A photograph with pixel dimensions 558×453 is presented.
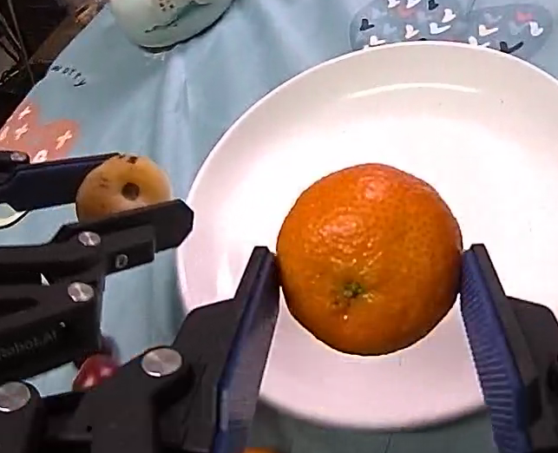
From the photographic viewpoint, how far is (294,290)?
0.120 meters

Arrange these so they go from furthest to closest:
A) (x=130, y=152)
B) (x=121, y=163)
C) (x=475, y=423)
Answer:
(x=130, y=152) > (x=475, y=423) > (x=121, y=163)

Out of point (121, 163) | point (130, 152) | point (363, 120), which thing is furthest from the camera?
point (130, 152)

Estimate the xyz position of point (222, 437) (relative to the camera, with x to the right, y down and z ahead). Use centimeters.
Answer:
(-0.9, 3.2, 7.6)

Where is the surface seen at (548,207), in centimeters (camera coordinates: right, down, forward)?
(14.8, -0.6, 26.8)

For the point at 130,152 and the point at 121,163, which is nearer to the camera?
the point at 121,163

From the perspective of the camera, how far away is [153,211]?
18.0 centimetres

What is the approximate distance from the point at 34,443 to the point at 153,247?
106 millimetres

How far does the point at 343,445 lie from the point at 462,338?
0.081 meters

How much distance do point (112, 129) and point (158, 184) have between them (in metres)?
0.300

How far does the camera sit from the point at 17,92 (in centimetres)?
189.0

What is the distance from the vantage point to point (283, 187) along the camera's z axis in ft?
1.151

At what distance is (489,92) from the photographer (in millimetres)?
314

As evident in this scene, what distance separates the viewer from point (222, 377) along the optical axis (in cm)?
8.6

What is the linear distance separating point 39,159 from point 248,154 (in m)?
0.248

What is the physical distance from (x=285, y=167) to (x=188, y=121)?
0.385 feet

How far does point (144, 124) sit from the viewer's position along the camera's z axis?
1.480 ft

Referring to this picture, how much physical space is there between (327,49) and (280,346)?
250 mm

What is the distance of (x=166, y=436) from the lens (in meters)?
0.076

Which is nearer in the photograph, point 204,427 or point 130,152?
point 204,427

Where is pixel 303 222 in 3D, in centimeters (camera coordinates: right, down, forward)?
(0.5, -0.1, 12.0)

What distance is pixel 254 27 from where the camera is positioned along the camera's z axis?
18.61 inches
